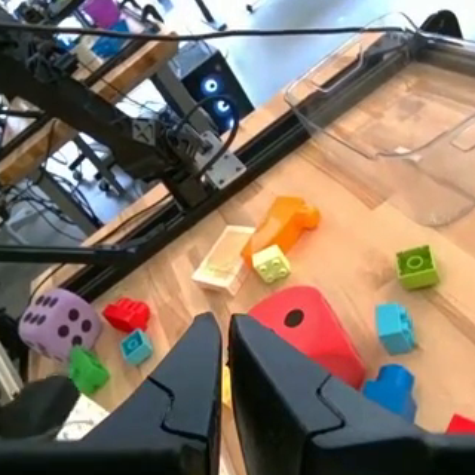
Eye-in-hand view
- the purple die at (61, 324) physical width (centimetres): 10.0
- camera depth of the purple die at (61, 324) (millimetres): 641
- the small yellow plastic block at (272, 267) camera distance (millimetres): 544
